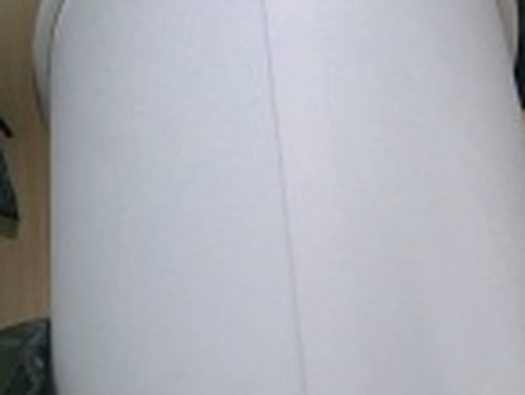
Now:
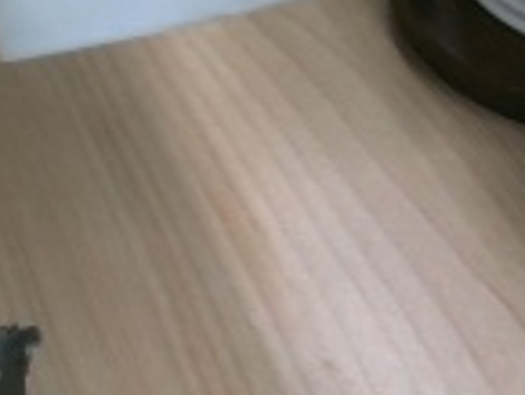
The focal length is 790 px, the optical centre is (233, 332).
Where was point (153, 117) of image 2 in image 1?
hidden
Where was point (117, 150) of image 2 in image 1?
hidden
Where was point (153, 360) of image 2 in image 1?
out of view
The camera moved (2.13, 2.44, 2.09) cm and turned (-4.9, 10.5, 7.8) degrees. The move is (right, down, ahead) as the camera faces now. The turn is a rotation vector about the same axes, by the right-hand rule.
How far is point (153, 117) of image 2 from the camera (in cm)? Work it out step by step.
Same point in image 1: hidden, so can't triangulate
Depth ≈ 21.6 cm
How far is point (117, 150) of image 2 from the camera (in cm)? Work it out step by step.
Same point in image 1: hidden, so can't triangulate
Depth ≈ 21.2 cm
